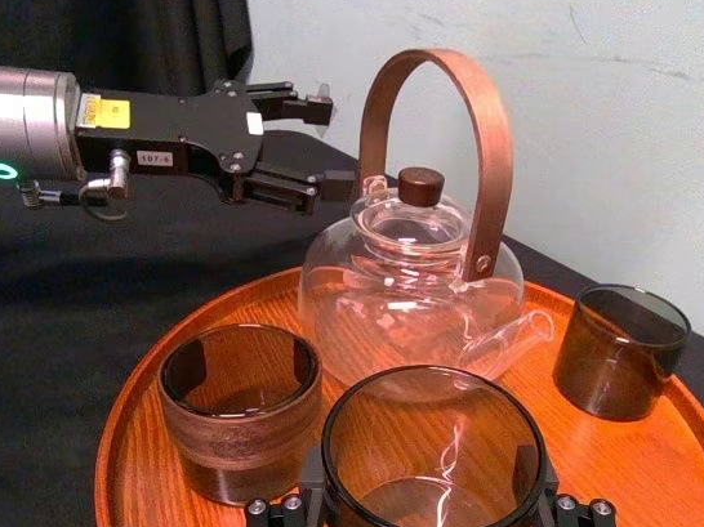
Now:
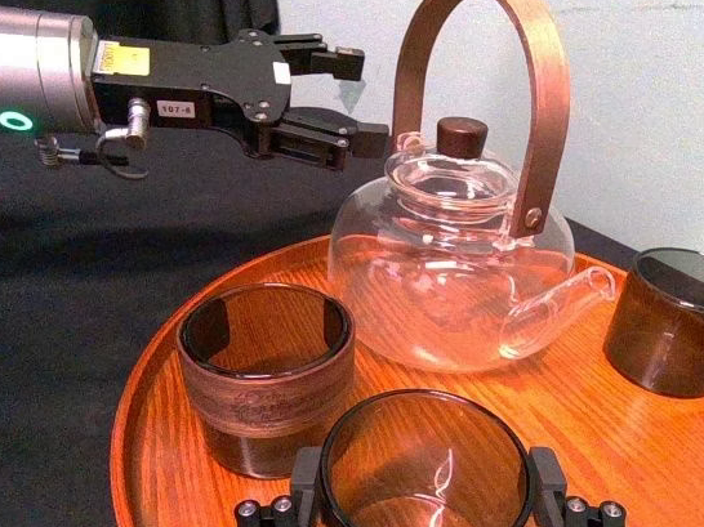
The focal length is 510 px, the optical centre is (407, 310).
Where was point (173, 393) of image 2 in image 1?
[152, 426]
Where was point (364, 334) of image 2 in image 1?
[332, 365]
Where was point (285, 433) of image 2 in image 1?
[259, 465]
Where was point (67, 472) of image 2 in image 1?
[51, 503]
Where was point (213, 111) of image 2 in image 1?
[190, 160]
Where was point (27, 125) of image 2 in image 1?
[12, 174]
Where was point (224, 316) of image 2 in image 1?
[201, 356]
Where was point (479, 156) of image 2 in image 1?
[436, 203]
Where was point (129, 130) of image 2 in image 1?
[111, 181]
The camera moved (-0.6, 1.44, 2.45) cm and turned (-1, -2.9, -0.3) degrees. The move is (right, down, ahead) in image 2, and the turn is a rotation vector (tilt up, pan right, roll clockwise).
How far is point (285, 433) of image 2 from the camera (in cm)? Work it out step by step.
Same point in image 1: (259, 465)
Lens distortion: small
With the camera's turn undone = (259, 465) rotated by (1, 2.9, 0.3) degrees = (287, 453)
Shift in y = 453 - 433 = 20 px
Pixels from centre = 453 - 310 = 143 px
Depth = (focal length * move down - pixels from centre * move ahead) / shift = (510 * 1.44 - 143 * 2.45) / 20 = (734.4 - 350.35) / 20 = 384.05 / 20 = 19.2 cm
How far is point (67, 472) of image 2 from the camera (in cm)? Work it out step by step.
Same point in image 1: (51, 503)
Lens distortion: small
With the camera's turn undone = (51, 503) rotated by (1, 2.9, 0.3) degrees = (89, 485)
Shift in x = 89 - 67 = 22 px
Pixels from centre = 89 - 407 = -318 px
Depth = (focal length * move right - pixels from centre * move ahead) / shift = (510 * (-0.6) - (-318) * 2.45) / 22 = (-306 - (-779.1)) / 22 = 473.1 / 22 = 21.5 cm
